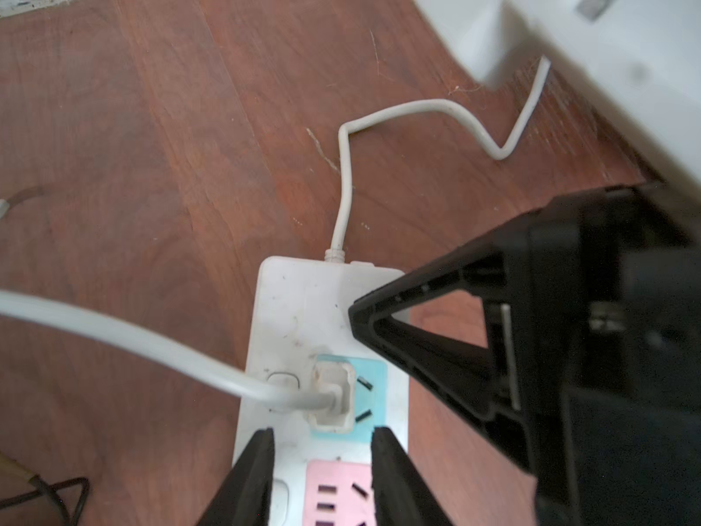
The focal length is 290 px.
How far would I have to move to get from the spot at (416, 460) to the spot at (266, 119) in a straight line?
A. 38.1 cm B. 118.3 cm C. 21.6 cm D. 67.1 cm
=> C
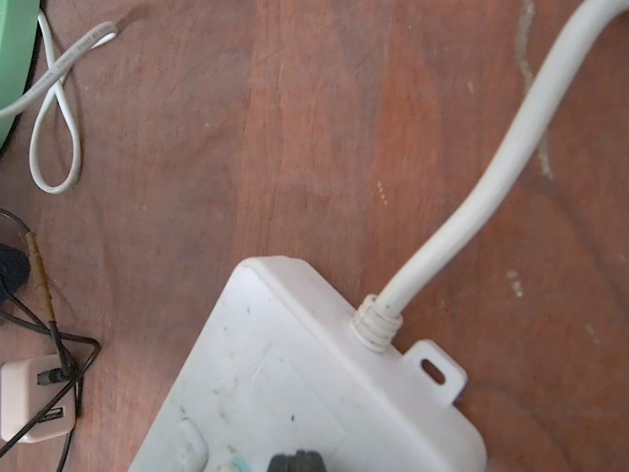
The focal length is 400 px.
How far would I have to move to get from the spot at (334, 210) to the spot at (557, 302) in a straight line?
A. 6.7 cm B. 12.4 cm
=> A
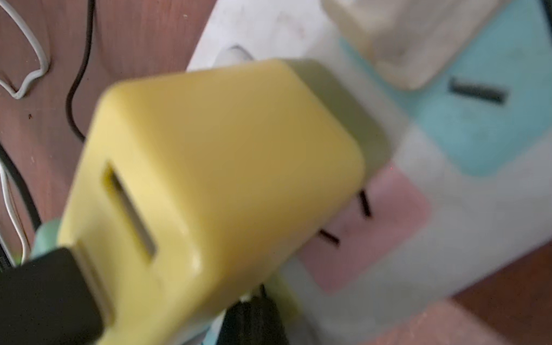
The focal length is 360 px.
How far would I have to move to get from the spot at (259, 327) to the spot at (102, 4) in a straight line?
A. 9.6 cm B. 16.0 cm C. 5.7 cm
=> B
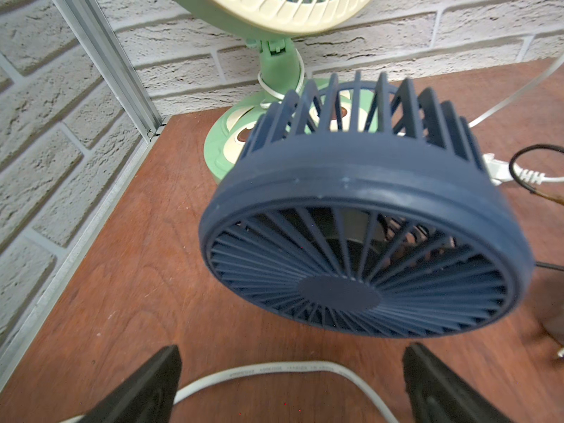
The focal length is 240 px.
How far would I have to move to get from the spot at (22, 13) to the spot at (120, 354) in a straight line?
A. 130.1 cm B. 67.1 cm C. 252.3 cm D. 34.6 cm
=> D
